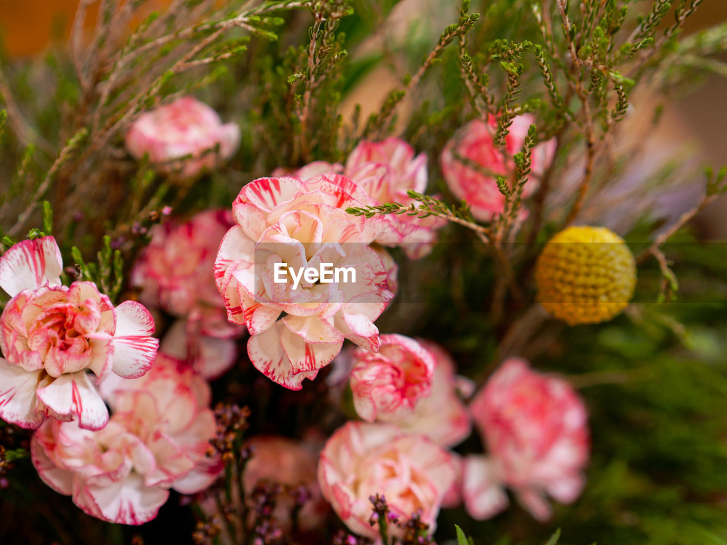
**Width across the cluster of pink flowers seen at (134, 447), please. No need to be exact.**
47 millimeters.

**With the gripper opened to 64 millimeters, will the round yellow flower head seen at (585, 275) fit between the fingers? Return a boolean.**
True

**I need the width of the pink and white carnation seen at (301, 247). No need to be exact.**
49 millimeters.

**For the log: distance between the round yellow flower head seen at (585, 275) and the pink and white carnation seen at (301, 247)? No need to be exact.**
87 millimeters.

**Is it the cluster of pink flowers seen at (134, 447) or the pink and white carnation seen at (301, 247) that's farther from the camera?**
The cluster of pink flowers.

